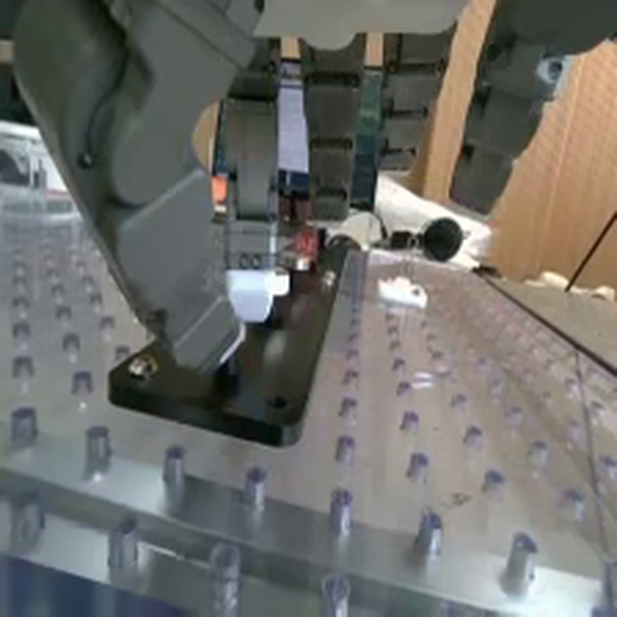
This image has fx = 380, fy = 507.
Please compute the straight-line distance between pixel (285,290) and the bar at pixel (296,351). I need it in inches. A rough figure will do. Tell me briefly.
Straight-line distance, pixel (285,290) to the bar at pixel (296,351): 2 inches.
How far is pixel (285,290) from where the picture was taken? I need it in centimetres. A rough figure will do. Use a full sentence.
Pixel (285,290) has a depth from the camera of 21 centimetres.
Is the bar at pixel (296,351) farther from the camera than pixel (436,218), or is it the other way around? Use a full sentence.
Measured from the camera, the farther of the bar at pixel (296,351) and pixel (436,218) is pixel (436,218).
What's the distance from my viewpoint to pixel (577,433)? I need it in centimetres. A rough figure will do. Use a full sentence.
Pixel (577,433) lies at roughly 16 centimetres from the camera.
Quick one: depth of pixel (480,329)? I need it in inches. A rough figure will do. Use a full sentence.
In camera coordinates, pixel (480,329) has a depth of 11 inches.
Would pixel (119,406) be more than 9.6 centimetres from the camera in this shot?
yes
